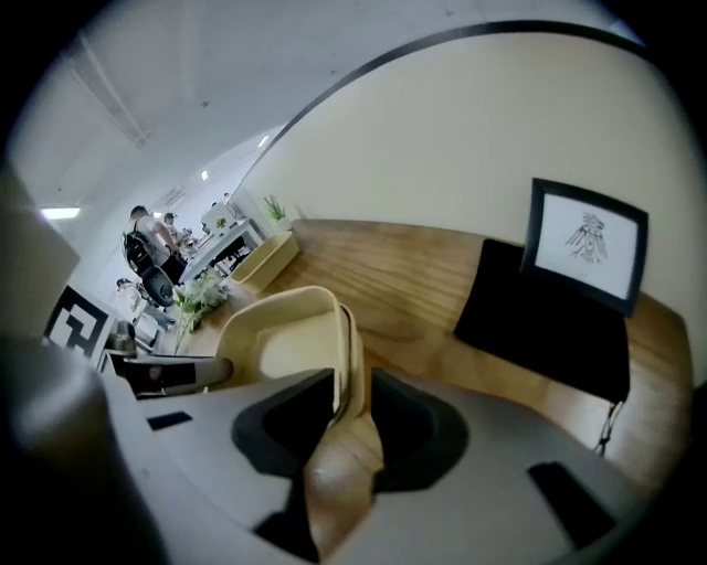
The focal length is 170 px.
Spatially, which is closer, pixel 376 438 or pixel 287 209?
pixel 376 438

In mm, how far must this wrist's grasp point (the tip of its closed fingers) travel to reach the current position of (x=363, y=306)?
100

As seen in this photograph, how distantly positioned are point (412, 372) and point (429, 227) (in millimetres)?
228

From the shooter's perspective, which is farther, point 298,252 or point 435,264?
point 298,252

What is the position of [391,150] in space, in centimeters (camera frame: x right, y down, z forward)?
(5.4, -20.5, 20.8)

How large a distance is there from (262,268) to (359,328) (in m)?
0.238

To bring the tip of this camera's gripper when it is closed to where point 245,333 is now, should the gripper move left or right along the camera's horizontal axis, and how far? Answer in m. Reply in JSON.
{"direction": "left", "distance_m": 0.119}

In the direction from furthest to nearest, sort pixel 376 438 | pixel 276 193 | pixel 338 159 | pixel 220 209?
pixel 220 209
pixel 276 193
pixel 338 159
pixel 376 438

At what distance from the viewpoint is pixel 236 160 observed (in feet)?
9.289

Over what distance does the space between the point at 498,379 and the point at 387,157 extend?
1.018 ft

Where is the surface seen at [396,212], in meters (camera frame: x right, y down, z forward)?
(0.074, -0.137, 0.290)

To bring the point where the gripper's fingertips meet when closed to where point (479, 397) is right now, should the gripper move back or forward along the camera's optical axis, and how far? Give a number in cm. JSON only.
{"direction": "back", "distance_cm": 5.2}

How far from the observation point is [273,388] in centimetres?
6.8

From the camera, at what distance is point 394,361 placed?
0.472 ft

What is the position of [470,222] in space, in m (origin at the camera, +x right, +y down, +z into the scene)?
(0.167, -0.094, 0.208)

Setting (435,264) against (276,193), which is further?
(276,193)

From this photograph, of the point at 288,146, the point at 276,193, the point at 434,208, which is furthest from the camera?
the point at 276,193

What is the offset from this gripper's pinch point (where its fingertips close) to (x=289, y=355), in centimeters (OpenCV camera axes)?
(-5.8, 1.6, 4.5)

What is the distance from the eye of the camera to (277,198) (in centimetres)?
58.8

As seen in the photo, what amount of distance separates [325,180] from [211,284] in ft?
1.241

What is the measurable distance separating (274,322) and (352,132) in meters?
0.311

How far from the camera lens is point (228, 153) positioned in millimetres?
2620

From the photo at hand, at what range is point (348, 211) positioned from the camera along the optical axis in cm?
37.8

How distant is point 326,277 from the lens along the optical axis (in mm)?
268

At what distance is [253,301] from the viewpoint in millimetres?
305

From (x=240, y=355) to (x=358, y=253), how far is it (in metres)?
0.227

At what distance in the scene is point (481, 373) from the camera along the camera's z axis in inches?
4.25
